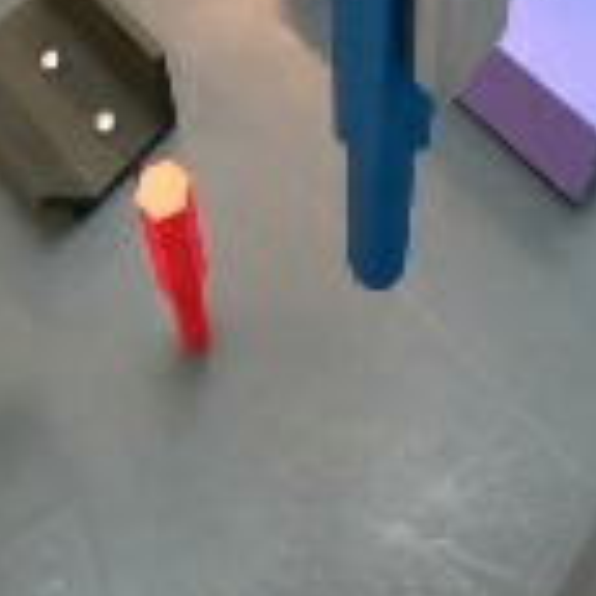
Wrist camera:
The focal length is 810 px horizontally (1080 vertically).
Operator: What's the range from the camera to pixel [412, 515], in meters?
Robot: Approximately 0.382 m
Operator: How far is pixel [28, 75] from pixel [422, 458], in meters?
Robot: Approximately 0.280 m
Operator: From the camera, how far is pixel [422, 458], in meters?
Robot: Approximately 0.391 m
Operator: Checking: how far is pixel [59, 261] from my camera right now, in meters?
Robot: Approximately 0.437 m
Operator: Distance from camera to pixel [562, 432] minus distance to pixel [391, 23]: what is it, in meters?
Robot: Approximately 0.255 m
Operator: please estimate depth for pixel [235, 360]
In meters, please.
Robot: Approximately 0.413 m
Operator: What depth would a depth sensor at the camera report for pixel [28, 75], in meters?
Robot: Approximately 0.476 m
